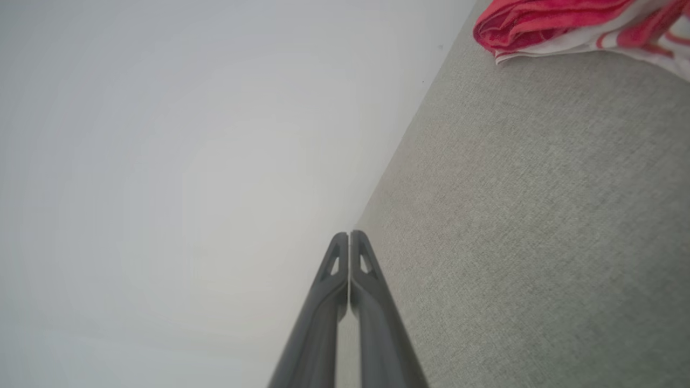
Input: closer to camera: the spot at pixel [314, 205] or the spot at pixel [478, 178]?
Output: The spot at pixel [478, 178]
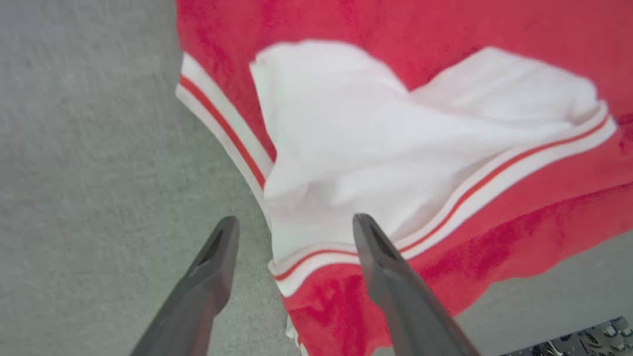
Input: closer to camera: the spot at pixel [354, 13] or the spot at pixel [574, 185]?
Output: The spot at pixel [354, 13]
